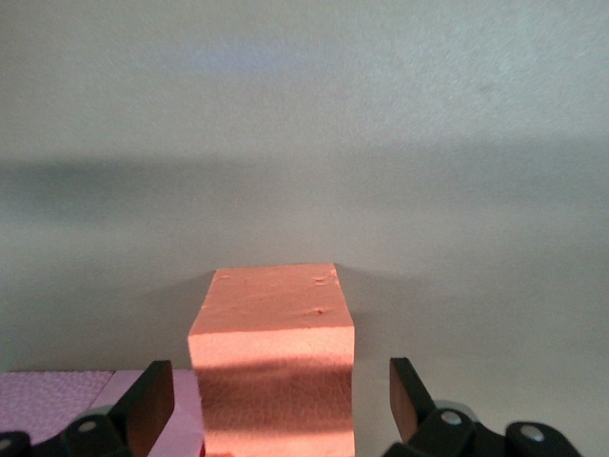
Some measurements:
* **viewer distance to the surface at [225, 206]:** 7.1 inches
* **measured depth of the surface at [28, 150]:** 6.7 inches
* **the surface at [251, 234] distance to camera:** 7.2 inches
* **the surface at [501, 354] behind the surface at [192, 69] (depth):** 1.7 inches
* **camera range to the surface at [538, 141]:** 6.9 inches
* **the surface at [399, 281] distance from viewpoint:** 7.6 inches
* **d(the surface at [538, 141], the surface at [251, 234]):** 5.7 inches
